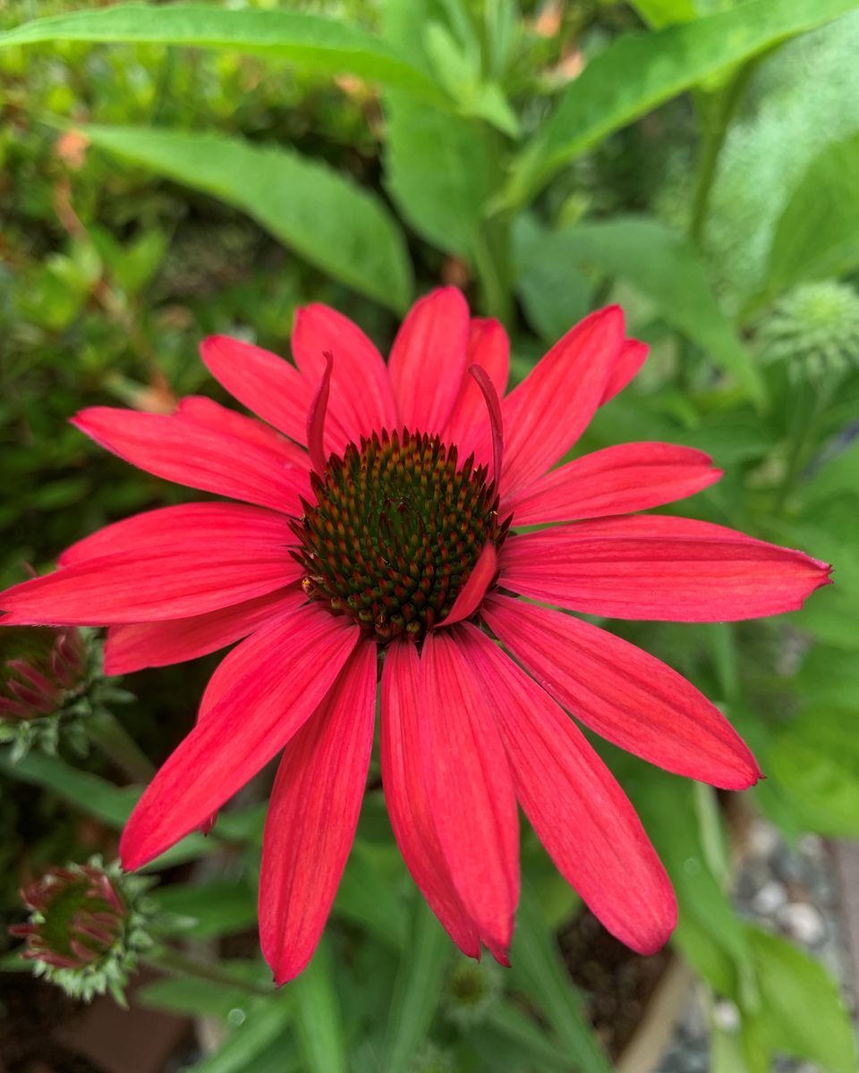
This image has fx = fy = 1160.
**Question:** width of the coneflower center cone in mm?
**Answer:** 27

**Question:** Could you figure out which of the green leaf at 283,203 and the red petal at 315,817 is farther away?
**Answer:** green leaf

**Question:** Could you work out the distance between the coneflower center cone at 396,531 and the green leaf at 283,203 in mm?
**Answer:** 109

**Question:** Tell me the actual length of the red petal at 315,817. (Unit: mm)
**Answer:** 44

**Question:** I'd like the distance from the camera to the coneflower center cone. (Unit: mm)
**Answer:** 170

